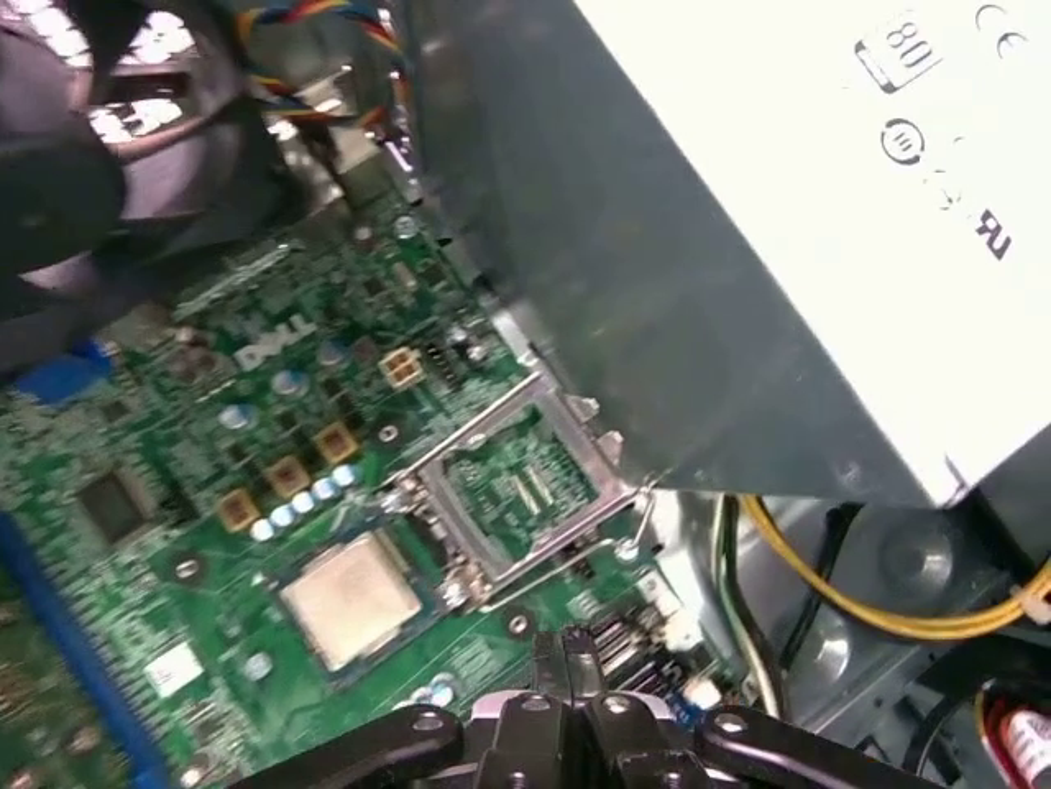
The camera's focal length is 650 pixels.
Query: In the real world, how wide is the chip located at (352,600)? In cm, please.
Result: 3.4 cm.
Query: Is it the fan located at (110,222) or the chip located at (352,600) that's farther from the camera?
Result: The chip.
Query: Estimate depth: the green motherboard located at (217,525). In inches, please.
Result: 8.1 in.
